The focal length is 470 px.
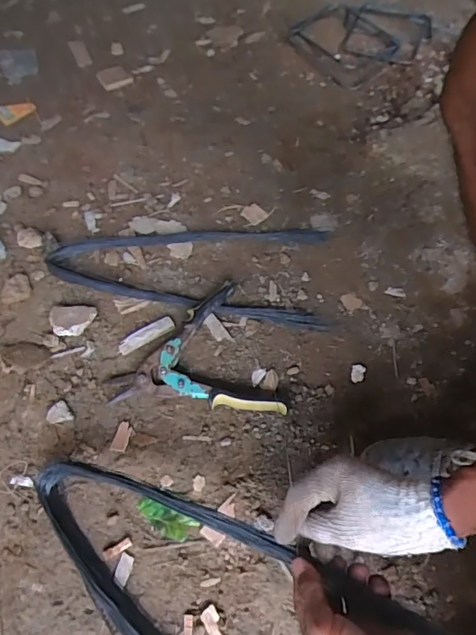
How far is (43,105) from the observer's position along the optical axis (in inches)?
42.49

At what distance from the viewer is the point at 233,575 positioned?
0.508 metres

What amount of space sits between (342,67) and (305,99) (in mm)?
167

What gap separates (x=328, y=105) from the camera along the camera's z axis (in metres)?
1.063

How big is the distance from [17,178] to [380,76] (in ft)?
2.785

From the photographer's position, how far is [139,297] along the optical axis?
2.362ft

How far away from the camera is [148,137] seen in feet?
3.150

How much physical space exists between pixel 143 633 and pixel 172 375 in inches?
11.18

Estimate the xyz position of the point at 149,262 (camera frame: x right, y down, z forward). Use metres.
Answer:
(-0.147, -0.092, 0.779)

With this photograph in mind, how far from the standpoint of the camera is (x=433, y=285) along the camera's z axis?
0.708 metres

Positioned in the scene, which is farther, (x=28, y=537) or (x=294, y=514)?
(x=28, y=537)

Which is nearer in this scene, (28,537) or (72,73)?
(28,537)

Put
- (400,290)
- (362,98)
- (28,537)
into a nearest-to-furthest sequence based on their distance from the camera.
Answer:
(28,537) < (400,290) < (362,98)

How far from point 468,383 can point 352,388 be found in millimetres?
150

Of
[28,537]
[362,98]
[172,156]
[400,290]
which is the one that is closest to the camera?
[28,537]

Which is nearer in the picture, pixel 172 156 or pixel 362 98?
pixel 172 156

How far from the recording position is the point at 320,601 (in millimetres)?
379

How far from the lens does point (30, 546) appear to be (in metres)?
0.521

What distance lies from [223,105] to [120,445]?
30.72 inches

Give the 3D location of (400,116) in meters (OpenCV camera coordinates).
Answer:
(0.335, -0.416, 0.964)

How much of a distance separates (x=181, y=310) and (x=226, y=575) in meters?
0.358

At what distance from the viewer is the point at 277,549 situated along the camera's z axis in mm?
448

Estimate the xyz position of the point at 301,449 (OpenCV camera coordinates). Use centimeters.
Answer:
(8.0, 16.6, 58.8)
